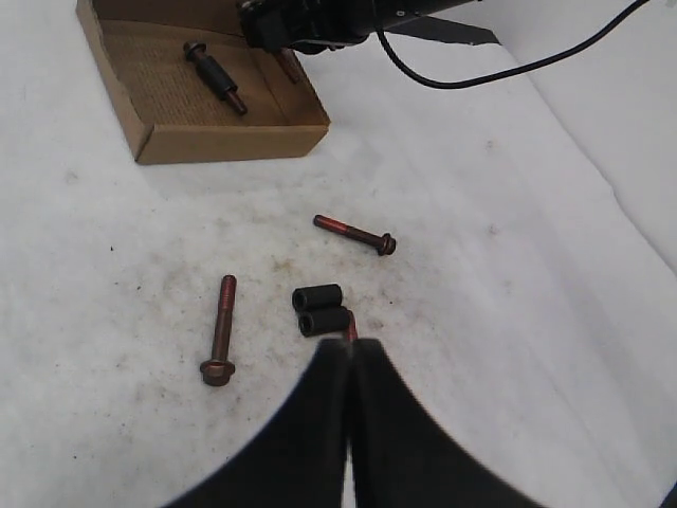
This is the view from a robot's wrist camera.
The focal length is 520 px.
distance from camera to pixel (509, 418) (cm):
41.9
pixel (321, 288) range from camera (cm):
37.2
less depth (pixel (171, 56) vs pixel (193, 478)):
pixel (193, 478)
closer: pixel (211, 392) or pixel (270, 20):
pixel (211, 392)
